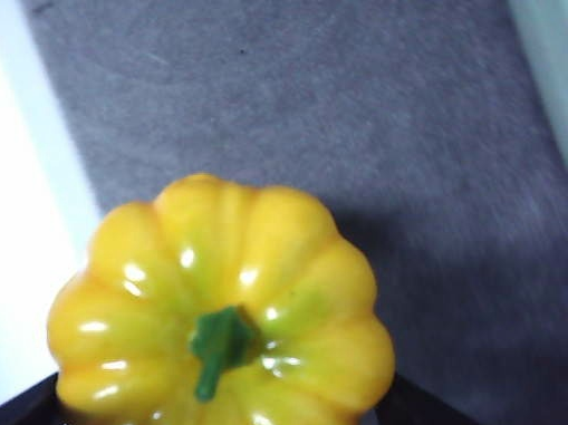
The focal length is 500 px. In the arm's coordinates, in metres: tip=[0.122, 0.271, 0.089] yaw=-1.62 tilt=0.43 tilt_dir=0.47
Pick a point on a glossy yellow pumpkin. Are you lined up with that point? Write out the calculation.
Glossy yellow pumpkin: pixel (220, 348)
Where the gripper would land: (223, 386)
Gap right in the picture: about 0.006 m
Gap up in the picture: about 0.014 m
Picture right, in the arm's axes = (cos(yaw), sin(yaw)) = (cos(-1.62), sin(-1.62)) = (-0.049, -0.999)
Picture up, in the arm's axes = (-sin(yaw), cos(yaw)) = (0.999, -0.049)
Move = gap right * picture right + gap up * picture up = 0.006 * (-0.049, -0.999) + 0.014 * (0.999, -0.049) = (0.014, -0.007) m
New position = tip + move = (0.122, 0.271) + (0.014, -0.007) = (0.136, 0.264) m
Length of the move = sqrt(0.014^2 + (-0.007)^2) = 0.016 m
Lined up (within 0.02 m)? 0.016 < 0.02, so yes
